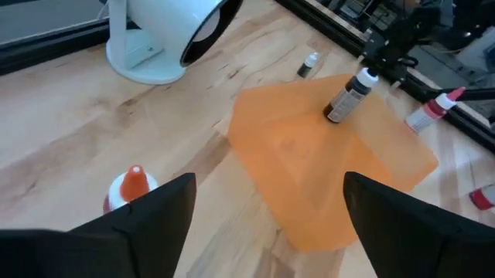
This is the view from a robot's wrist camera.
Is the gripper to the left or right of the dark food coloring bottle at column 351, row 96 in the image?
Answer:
left
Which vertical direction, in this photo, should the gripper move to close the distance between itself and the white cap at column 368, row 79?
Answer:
up
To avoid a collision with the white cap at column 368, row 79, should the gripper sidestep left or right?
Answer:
left
